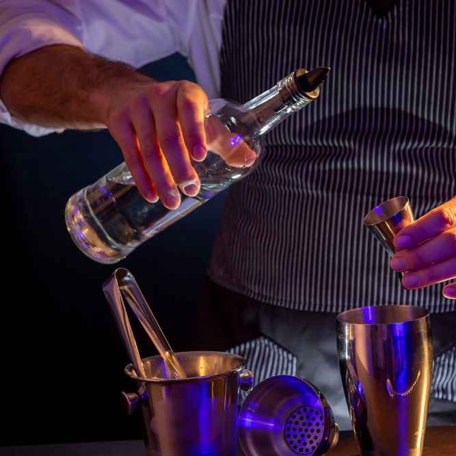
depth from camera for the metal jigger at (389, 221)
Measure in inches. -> 40.1 in
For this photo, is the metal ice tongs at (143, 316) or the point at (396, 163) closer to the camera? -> the metal ice tongs at (143, 316)
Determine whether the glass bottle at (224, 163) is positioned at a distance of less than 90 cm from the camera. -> no
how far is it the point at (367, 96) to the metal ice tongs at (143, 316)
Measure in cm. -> 52.7 cm
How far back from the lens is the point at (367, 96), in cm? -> 143.1 cm
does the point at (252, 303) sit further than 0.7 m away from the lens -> yes
